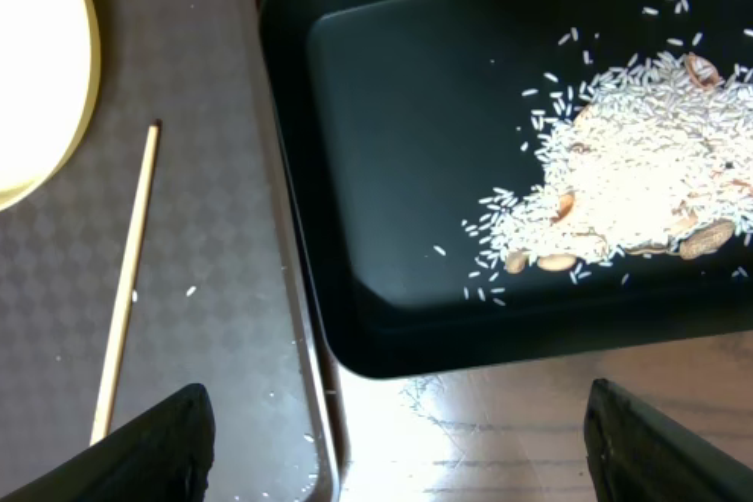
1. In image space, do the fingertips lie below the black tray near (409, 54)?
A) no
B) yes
B
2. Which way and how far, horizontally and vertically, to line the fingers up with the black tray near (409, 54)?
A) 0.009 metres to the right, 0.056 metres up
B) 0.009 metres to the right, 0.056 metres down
A
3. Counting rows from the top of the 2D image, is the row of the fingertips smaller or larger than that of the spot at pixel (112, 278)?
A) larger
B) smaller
A
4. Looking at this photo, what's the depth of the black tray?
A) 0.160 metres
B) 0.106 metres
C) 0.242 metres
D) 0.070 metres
C
